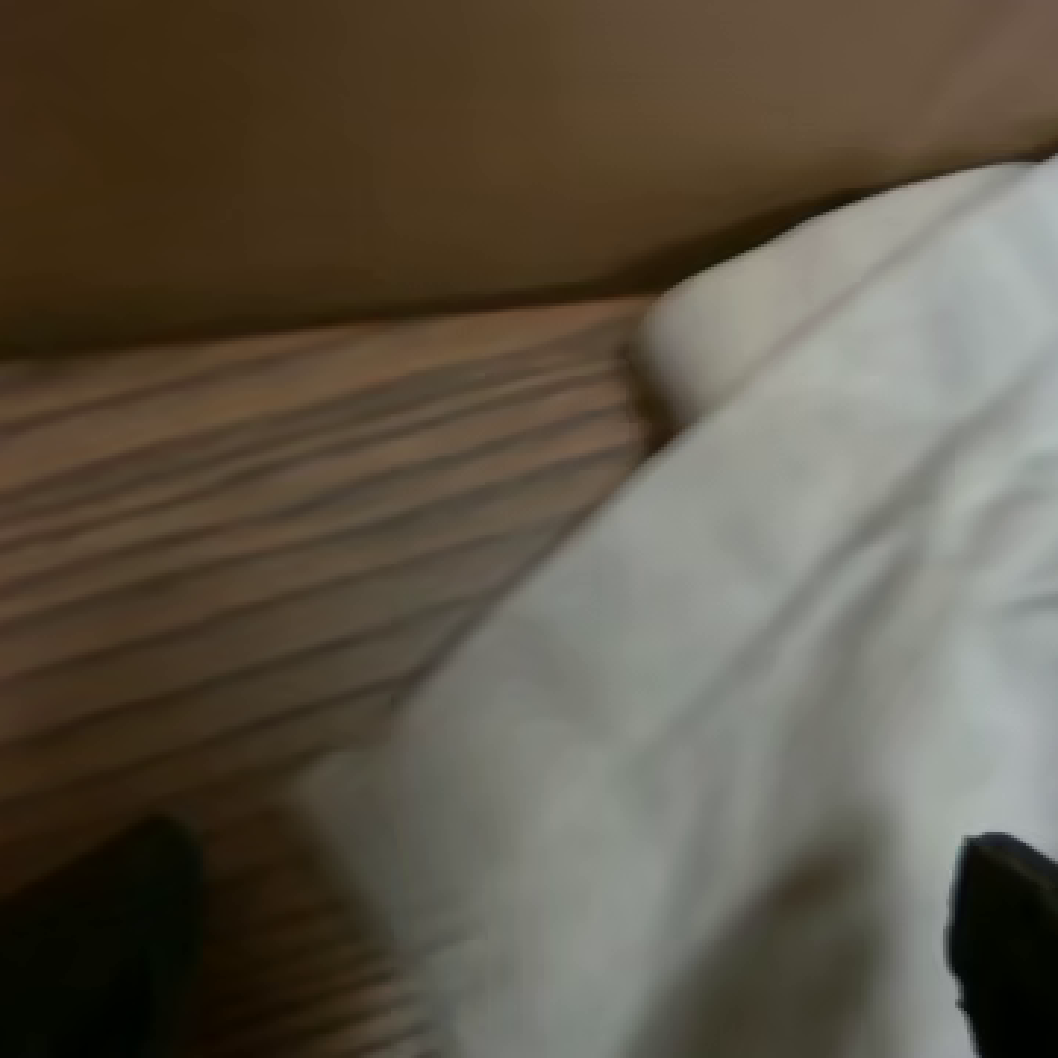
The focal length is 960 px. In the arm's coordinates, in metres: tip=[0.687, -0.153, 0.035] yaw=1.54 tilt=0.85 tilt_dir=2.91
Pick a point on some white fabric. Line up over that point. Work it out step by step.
White fabric: pixel (1053, 577)
Spot straight below the gripper: (514, 877)
Offset right in the picture ≈ 0.082 m
Offset up in the picture ≈ 0.045 m
Picture right, in the arm's axes = (cos(yaw), sin(yaw)) = (cos(1.54), sin(1.54)) = (0.031, 1.000)
Picture up, in the arm's axes = (-sin(yaw), cos(yaw)) = (-1.000, 0.031)
Move = offset right * picture right + offset up * picture up = 0.082 * (0.031, 1.000) + 0.045 * (-1.000, 0.031) = (-0.042, 0.083) m
Target = tip + move = (0.687, -0.153) + (-0.042, 0.083) = (0.645, -0.070) m
Distance to move = sqrt((-0.042)^2 + 0.083^2) = 0.093 m
Lined up to begin with (within 0.02 m)? 0.093 >= 0.02, so no
